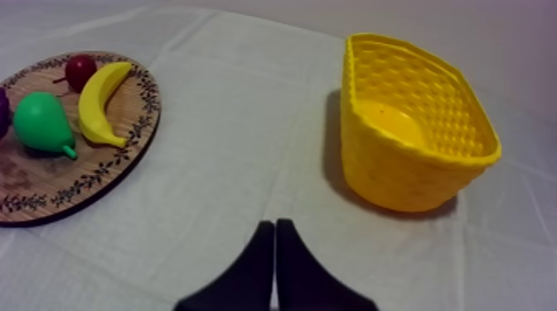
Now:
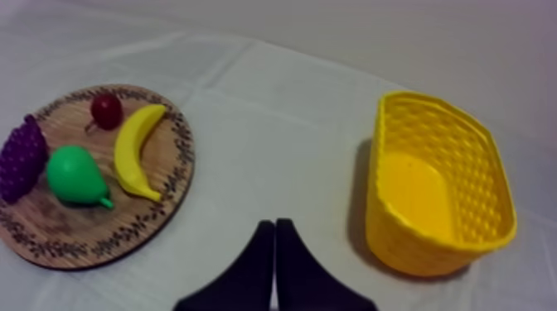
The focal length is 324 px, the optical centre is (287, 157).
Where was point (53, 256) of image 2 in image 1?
[10, 211]
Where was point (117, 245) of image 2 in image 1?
[78, 192]
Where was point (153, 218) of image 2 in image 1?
[117, 163]
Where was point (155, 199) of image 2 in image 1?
[119, 145]
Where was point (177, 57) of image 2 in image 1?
[143, 27]
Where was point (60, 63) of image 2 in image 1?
[26, 40]
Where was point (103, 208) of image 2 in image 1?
[66, 157]
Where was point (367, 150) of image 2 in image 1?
[337, 96]
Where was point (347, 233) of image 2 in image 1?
[323, 172]
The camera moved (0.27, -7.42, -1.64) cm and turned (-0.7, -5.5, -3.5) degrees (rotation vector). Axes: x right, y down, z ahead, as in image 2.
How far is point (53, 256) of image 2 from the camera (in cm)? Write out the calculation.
Match in image 1: (10, 211)
Lens distortion: too large to triangulate
Depth: about 27.1 cm
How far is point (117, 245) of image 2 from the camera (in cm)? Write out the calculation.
Match in image 1: (78, 192)
Lens distortion: too large to triangulate
Depth: about 30.0 cm
